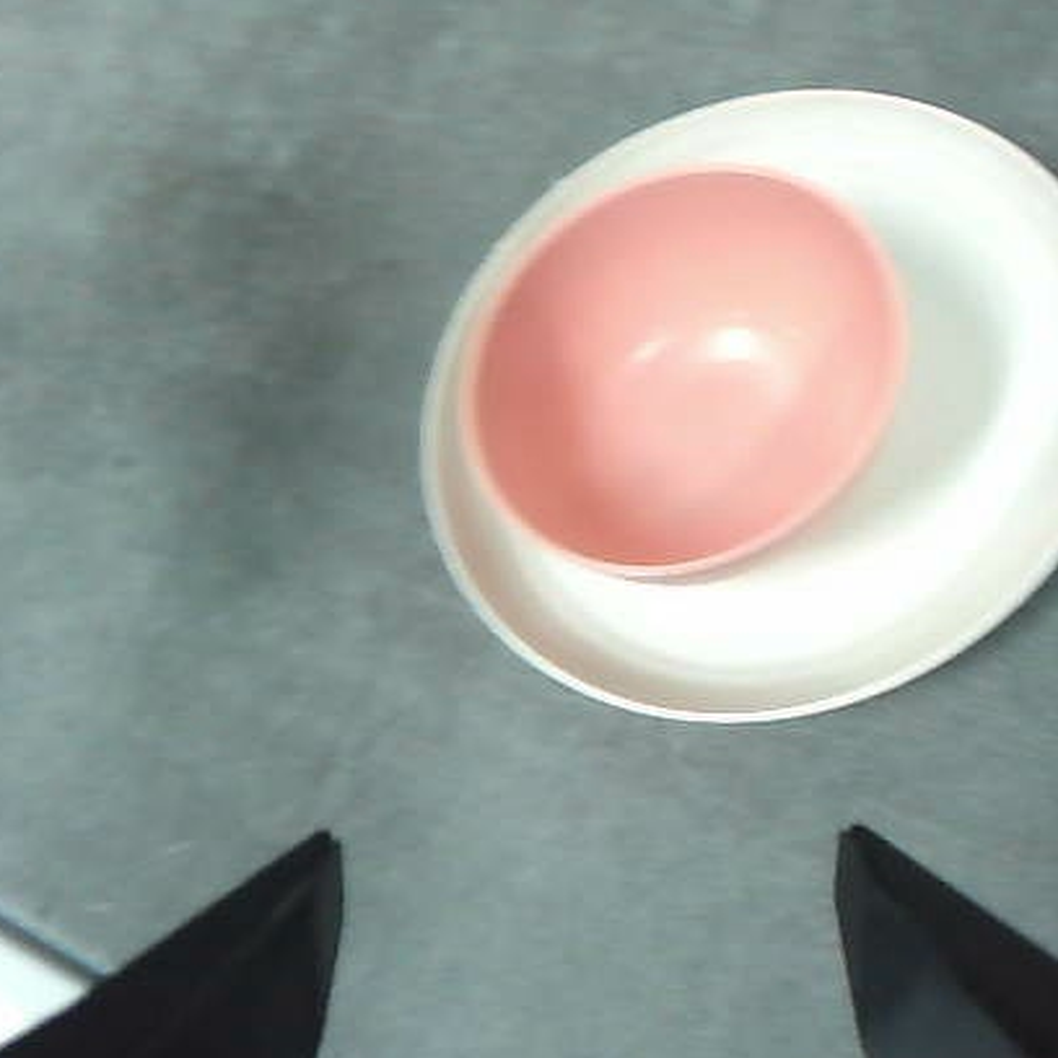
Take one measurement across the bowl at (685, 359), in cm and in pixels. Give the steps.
Actual size ≈ 12.1 cm
Edge pixels: (479, 473), (890, 268)
Apparent size = √((890 − 479)² + (473 − 268)²) = 459 px
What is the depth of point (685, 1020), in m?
0.310
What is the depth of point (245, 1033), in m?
0.096
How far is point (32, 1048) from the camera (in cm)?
8.2
